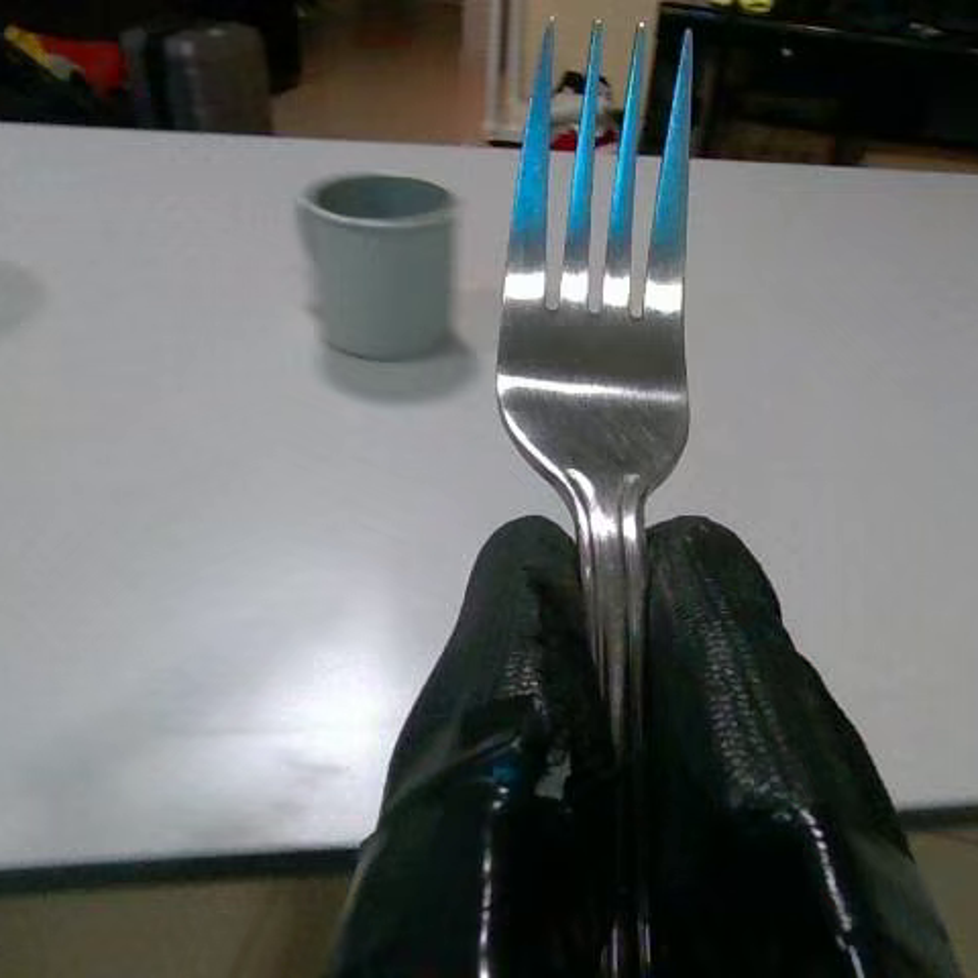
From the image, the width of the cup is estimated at 2.7 in.
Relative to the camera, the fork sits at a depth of 4.6 in.
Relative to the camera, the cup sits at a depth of 15.5 in.
